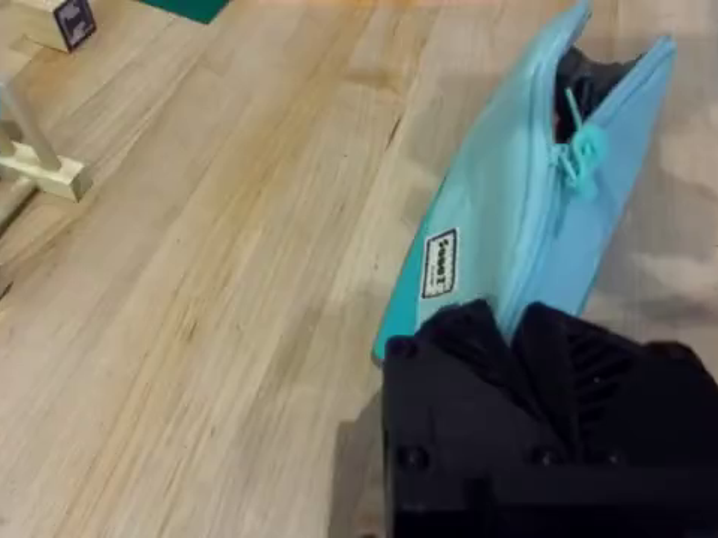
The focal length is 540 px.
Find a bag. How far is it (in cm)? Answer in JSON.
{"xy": [513, 224], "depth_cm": 21.0}
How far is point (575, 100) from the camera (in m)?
0.31
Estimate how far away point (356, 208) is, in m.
0.31
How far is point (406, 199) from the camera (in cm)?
31.6
